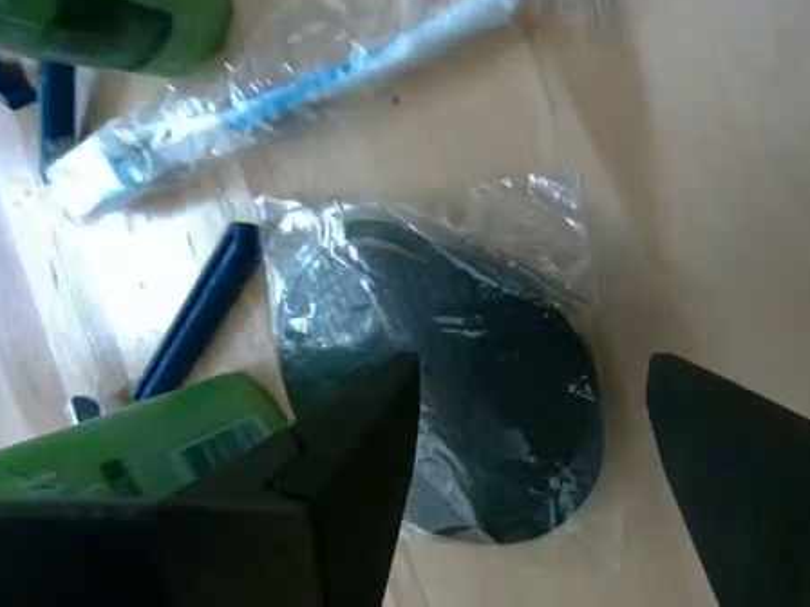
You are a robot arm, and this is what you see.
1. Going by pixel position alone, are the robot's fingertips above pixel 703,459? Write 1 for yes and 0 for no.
1
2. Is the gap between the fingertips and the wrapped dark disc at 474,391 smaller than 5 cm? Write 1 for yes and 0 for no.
1
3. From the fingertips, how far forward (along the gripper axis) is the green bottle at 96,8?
Approximately 5.6 cm
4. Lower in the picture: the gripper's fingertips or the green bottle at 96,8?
The gripper's fingertips
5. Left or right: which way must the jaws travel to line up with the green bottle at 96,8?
Left
